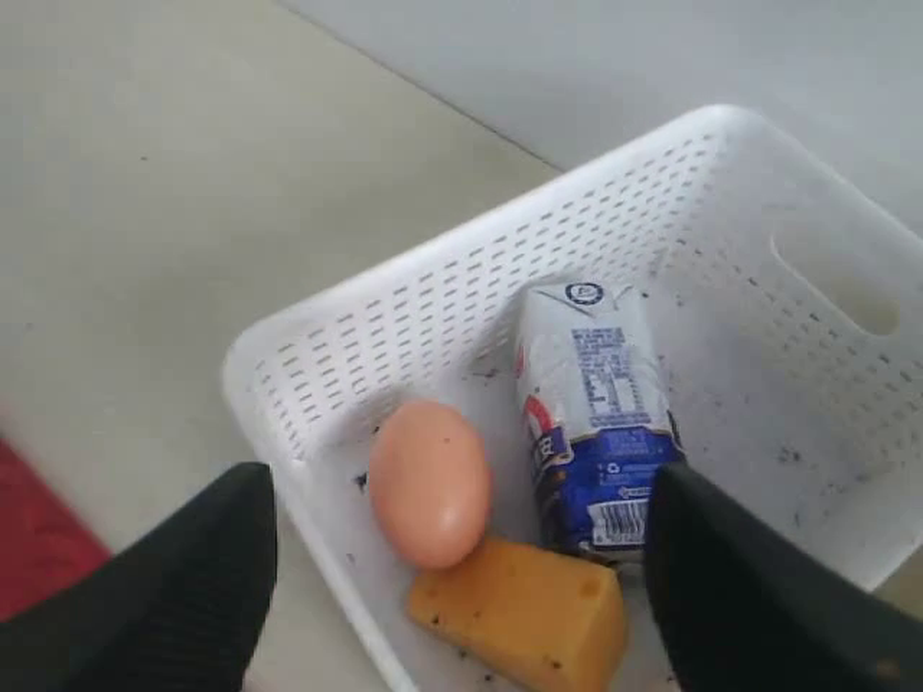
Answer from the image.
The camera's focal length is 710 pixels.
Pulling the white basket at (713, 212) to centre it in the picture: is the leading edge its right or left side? left
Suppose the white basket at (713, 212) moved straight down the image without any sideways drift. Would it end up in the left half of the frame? no
